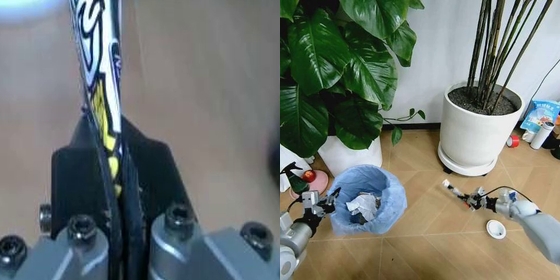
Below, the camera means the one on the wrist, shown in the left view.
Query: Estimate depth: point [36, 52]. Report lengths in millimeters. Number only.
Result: 525
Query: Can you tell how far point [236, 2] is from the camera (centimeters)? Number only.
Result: 59.6
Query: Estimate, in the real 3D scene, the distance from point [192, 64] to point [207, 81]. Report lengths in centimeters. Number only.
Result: 3.5
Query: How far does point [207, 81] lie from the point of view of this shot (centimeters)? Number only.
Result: 47.5
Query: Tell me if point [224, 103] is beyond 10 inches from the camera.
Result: yes
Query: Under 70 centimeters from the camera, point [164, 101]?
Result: yes
